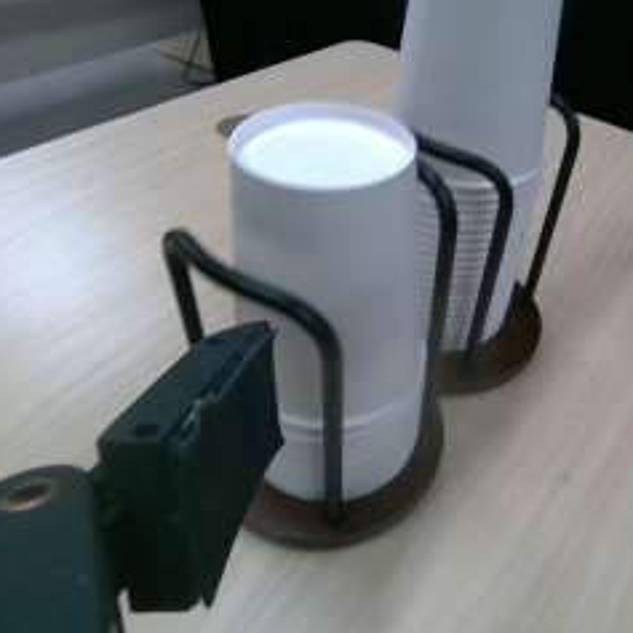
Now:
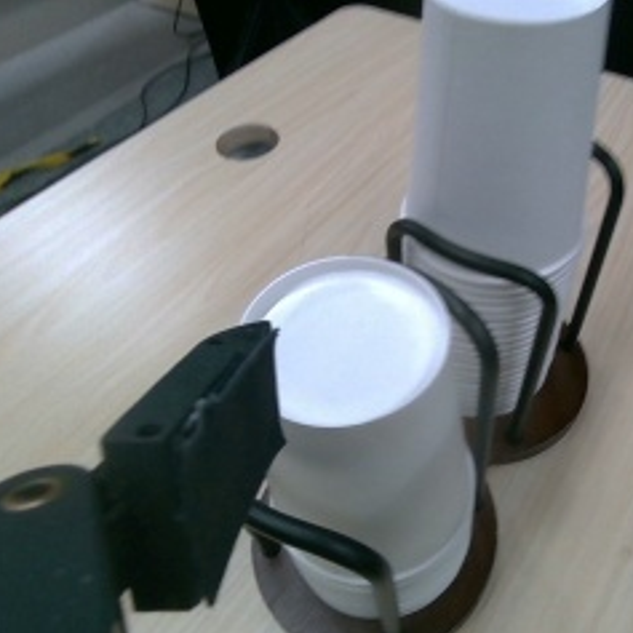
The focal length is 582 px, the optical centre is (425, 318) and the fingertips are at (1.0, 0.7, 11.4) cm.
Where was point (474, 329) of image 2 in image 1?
[439, 195]
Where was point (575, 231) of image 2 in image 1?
[536, 157]
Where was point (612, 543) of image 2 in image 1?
[552, 469]
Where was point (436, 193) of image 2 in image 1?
[417, 95]
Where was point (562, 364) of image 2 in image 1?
[518, 318]
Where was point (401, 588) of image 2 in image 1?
[349, 443]
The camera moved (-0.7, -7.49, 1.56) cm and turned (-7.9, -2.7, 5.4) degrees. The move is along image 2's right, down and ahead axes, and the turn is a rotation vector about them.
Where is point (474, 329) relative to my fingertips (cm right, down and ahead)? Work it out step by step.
Same point in image 1: (439, 195)
Lens distortion: small
With the camera's turn undone = (439, 195) rotated by (7.9, 2.7, -5.4) degrees = (452, 106)
Disparity in y = 106 - 329 = -223 px
Pixels from centre = 106 - 318 = -212 px
Depth = (focal length × move down - pixels from centre × move ahead) / disparity = (582 × (-7.49) - (-212) × 1.56) / (-223) = (-4359.18 - (-330.72)) / (-223) = -4028.46 / (-223) = 18.1 cm
Right of the camera = (x - centre x) × depth / focal length = (474 - 425) × 18.1 / 582 = 1.5 cm
Down from the camera = (y - centre y) × depth / focal length = (329 - 318) × 18.1 / 582 = 0.3 cm
From the fingertips = (right, down, depth) - fingertips = (1.5, 0.3, 18.1) - (1.0, 0.7, 11.4) = (0.5, -0.4, 6.7) cm
Would the fingertips close on that exact spot? no
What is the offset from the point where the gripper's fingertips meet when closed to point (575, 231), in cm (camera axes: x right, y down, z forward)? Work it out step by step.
Same point in image 1: (536, 157)
Lens distortion: small
With the camera's turn undone = (536, 157) rotated by (7.9, 2.7, -5.4) degrees = (551, 53)
Disparity in y = 53 - 231 = -178 px
Pixels from centre = 53 - 318 = -265 px
Depth = (focal length × move down - pixels from centre × move ahead) / disparity = (582 × (-7.49) - (-265) × 1.56) / (-178) = (-4359.18 - (-413.4)) / (-178) = -3945.78 / (-178) = 22.2 cm
Right of the camera = (x - centre x) × depth / focal length = (575 - 425) × 22.2 / 582 = 5.7 cm
Down from the camera = (y - centre y) × depth / focal length = (231 - 318) × 22.2 / 582 = -3.3 cm
From the fingertips = (right, down, depth) - fingertips = (5.7, -3.3, 22.2) - (1.0, 0.7, 11.4) = (4.7, -4.0, 10.8) cm
Would the fingertips close on that exact spot? no
